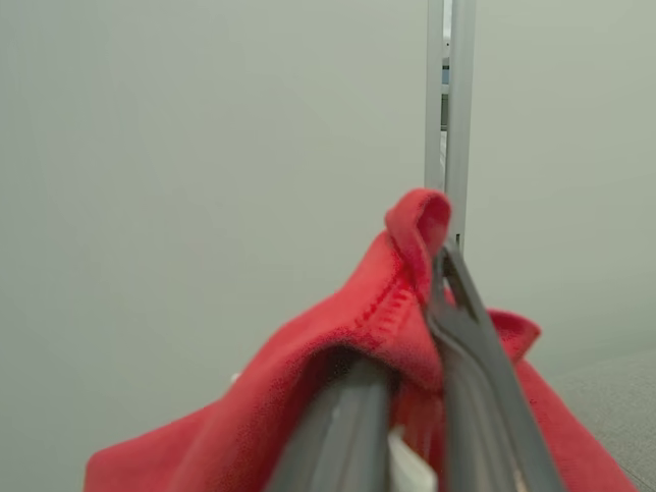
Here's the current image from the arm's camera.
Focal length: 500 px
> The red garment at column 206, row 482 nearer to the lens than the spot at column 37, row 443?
Yes
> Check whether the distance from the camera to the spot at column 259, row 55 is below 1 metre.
Yes
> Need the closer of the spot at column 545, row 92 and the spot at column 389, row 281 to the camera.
The spot at column 389, row 281
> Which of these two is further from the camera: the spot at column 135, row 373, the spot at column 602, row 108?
The spot at column 602, row 108
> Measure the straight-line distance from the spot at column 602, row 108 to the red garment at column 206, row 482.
1.022 metres
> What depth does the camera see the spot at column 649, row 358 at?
0.656 metres
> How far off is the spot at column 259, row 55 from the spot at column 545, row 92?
0.505 metres
